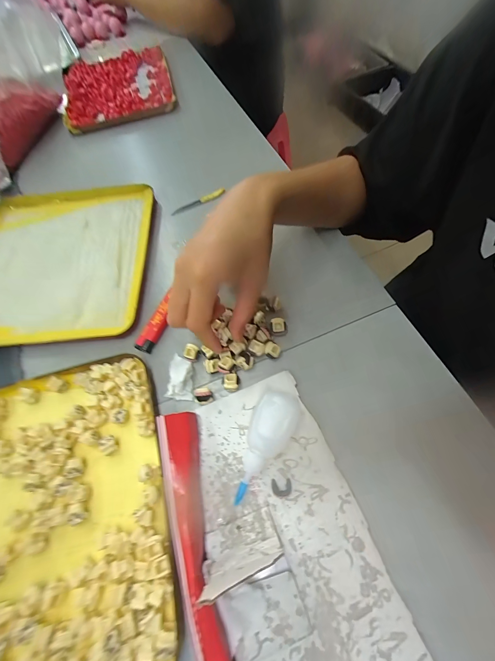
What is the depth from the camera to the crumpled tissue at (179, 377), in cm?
27.0
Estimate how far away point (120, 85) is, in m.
0.527
